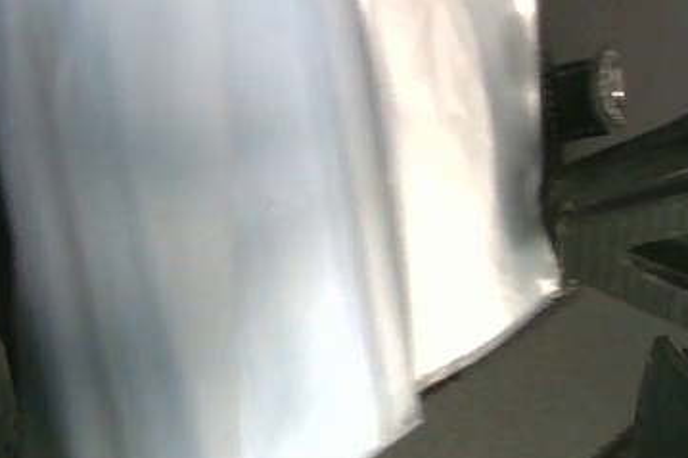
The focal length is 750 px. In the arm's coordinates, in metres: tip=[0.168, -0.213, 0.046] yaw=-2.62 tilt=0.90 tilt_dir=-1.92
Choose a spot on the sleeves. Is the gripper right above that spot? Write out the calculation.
Sleeves: at (188, 255)
Where the gripper would land: (228, 357)
Gap right in the picture ≈ -0.008 m
Gap up in the picture ≈ 0.015 m
Picture right, in the arm's axes = (cos(yaw), sin(yaw)) = (cos(-2.62), sin(-2.62)) = (-0.867, -0.498)
Picture up, in the arm's axes = (-sin(yaw), cos(yaw)) = (0.498, -0.867)
Move = gap right × picture right + gap up × picture up = -0.008 × (-0.867, -0.498) + 0.015 × (0.498, -0.867) = (0.014, -0.009) m
Target = tip + move = (0.168, -0.213) + (0.014, -0.009) = (0.182, -0.222) m
Distance to move = √(0.014² + (-0.009)²) = 0.017 m
Lined up (within 0.02 m)? 0.017 < 0.02, so yes
